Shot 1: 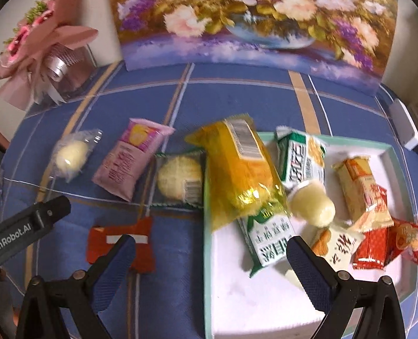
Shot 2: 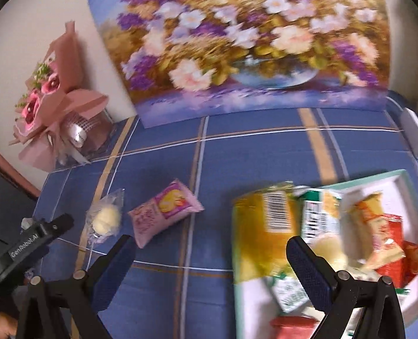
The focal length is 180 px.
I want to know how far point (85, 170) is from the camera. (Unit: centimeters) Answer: Around 41.5 cm
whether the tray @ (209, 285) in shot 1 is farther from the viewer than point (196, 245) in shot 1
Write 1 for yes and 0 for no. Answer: 0
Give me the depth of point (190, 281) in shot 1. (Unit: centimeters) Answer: Around 15.5 cm
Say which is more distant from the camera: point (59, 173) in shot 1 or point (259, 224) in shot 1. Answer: Point (59, 173) in shot 1
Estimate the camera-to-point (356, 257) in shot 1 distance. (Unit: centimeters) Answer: Around 13.3 cm
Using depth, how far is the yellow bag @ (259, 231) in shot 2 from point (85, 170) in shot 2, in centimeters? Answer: Around 47.0 cm
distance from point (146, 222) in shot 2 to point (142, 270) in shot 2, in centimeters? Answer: Around 7.7 cm
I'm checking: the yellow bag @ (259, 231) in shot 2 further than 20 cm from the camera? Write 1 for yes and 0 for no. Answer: 0
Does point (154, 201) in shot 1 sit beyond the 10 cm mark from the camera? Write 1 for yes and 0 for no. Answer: 1
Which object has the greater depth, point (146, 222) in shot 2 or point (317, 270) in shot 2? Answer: Point (146, 222) in shot 2
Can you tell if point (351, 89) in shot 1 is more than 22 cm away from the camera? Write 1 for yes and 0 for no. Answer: 1
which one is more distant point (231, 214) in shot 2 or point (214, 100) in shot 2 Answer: Point (214, 100) in shot 2
